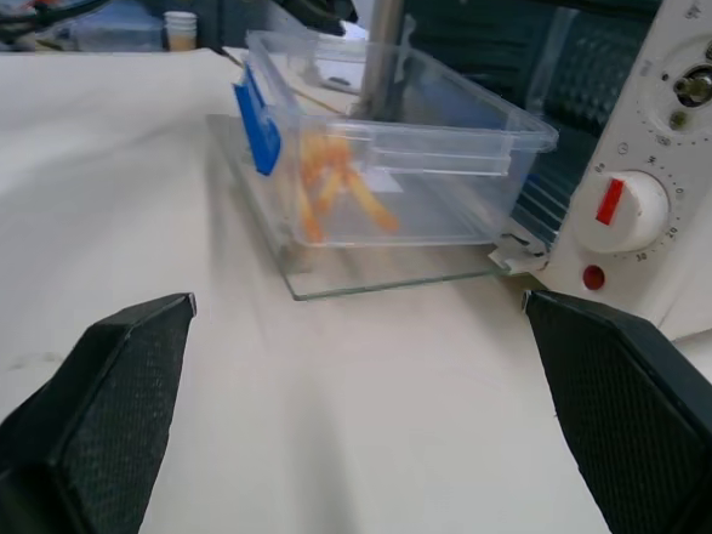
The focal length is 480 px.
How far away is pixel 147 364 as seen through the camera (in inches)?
3.00

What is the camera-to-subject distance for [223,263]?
29.8 centimetres

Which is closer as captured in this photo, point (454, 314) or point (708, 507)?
point (708, 507)

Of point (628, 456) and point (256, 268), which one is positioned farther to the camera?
point (256, 268)

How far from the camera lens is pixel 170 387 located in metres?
0.09

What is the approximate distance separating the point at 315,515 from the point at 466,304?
160 mm

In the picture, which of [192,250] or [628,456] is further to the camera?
[192,250]

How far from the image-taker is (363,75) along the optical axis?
0.44 m

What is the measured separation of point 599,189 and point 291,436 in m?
0.18

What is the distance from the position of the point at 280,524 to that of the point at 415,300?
6.05 inches

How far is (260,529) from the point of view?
0.546ft

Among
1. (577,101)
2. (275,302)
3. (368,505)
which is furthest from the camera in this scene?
(577,101)

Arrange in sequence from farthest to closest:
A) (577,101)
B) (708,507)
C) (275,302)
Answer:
(577,101), (275,302), (708,507)

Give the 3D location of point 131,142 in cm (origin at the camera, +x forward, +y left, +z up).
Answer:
(43.7, 20.9, 11.6)

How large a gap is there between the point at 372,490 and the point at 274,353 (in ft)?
0.28

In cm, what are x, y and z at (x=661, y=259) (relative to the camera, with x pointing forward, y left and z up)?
(22.3, -14.1, 0.4)

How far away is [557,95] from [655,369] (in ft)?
1.62

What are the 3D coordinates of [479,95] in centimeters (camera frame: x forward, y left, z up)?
(34.2, -8.7, 12.2)

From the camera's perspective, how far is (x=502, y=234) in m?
0.31

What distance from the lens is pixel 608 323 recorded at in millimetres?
75

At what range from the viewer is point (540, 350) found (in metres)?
0.10

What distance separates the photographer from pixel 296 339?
249mm

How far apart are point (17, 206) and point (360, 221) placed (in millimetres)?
244
